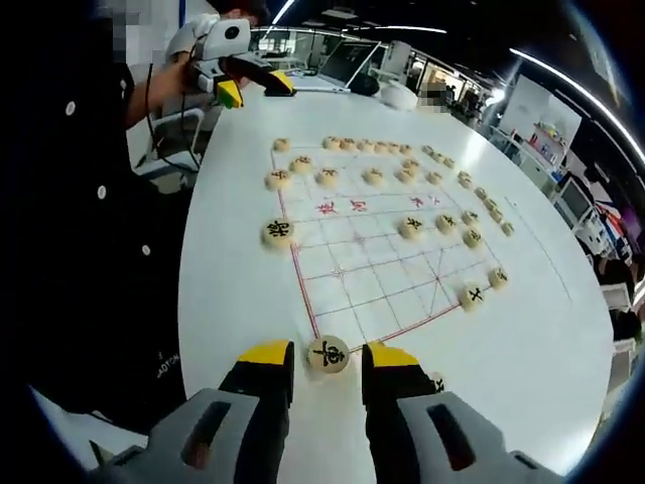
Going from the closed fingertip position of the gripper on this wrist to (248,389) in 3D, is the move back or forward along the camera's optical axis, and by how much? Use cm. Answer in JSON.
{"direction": "back", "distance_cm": 6.8}

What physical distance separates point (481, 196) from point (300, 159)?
31.8 cm

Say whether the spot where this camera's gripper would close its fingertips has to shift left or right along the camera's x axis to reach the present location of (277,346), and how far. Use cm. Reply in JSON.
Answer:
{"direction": "left", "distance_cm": 3.6}

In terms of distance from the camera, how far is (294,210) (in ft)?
0.689

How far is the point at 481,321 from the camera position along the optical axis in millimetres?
157

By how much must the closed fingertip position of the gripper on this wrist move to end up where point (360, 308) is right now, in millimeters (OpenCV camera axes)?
(13, -6, 27)

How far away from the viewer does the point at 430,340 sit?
14.3 centimetres

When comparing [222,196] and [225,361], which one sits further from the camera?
[222,196]

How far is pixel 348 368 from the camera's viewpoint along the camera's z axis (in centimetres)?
12.5

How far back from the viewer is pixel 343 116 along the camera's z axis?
0.436m

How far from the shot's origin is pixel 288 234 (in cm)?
17.5

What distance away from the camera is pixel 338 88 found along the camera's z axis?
2.052 feet

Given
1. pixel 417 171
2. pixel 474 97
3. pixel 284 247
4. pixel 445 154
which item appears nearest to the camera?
pixel 284 247

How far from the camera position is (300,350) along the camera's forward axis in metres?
0.129

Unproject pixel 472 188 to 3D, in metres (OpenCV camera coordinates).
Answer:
(0.273, -0.105, 0.327)

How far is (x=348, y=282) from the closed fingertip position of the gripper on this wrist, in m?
0.047

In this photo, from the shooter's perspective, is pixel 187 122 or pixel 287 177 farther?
pixel 187 122

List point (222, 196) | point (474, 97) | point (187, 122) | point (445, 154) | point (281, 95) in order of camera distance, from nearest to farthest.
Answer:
1. point (222, 196)
2. point (445, 154)
3. point (281, 95)
4. point (187, 122)
5. point (474, 97)

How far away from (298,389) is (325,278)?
0.285 ft

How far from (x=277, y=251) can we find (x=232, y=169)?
145 millimetres

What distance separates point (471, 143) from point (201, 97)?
1.096 metres

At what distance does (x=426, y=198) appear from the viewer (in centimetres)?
26.6

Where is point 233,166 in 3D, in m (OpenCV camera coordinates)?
(-0.124, -0.100, 0.247)

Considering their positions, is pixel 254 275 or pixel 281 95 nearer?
pixel 254 275

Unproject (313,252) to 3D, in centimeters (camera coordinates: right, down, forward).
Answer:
(-1.2, 0.8, 18.1)

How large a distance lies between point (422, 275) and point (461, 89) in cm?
639.7

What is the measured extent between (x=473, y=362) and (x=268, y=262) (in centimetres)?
19.8
